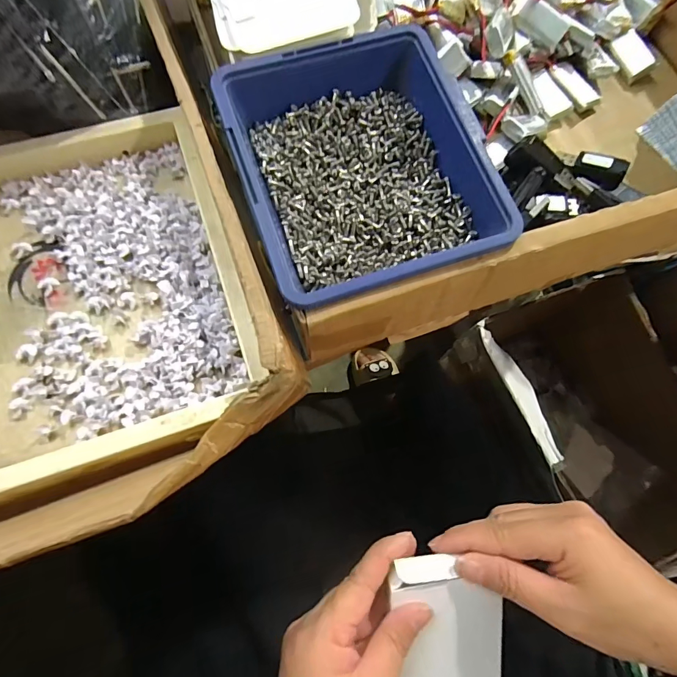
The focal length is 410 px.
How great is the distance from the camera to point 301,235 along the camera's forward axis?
21.7 cm

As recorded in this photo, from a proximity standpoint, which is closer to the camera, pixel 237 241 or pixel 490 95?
pixel 237 241

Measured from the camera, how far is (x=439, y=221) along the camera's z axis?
0.22m

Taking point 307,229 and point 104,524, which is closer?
point 104,524

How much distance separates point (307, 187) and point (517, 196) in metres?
0.14

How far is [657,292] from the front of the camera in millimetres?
714

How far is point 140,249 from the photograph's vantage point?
0.781 feet

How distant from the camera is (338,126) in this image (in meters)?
0.24

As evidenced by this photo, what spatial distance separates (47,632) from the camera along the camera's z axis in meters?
0.91

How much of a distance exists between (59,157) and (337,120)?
0.17 m

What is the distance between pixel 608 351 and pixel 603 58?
0.56m

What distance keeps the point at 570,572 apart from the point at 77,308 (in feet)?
0.99

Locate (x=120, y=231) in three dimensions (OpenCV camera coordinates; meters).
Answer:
(-0.128, -0.063, 0.242)

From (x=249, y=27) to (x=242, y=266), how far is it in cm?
13.7

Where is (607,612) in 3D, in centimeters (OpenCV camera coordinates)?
(13.6, 13.9, 20.8)

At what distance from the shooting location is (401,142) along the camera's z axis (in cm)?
24.1

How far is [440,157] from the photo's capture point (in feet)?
0.77

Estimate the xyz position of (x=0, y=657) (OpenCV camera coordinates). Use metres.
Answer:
(-0.705, 0.665, 0.858)

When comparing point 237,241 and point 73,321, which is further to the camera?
point 73,321

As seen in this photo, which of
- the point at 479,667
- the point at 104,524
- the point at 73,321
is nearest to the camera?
the point at 104,524

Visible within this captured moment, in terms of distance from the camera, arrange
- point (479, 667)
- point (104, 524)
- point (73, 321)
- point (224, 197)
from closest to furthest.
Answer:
point (104, 524) → point (224, 197) → point (73, 321) → point (479, 667)

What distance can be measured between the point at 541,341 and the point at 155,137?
863mm

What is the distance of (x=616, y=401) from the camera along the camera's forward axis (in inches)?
29.47
